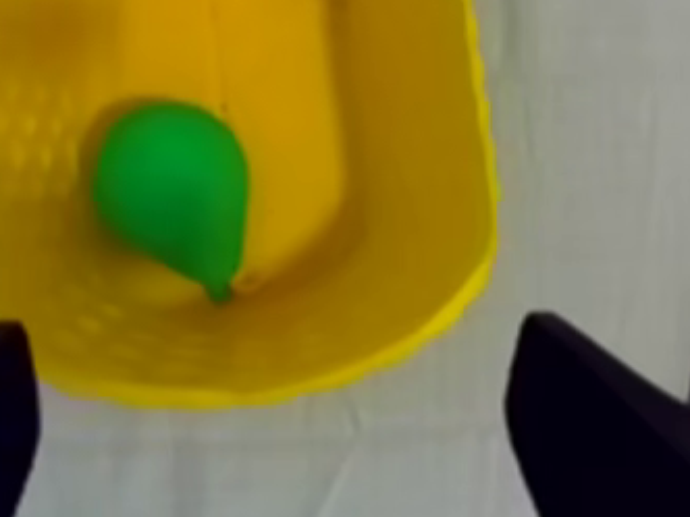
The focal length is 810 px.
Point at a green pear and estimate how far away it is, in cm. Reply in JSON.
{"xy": [169, 169], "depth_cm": 35.9}
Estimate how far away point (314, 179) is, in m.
0.389
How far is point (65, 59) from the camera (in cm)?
36.4
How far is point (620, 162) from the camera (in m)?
0.388
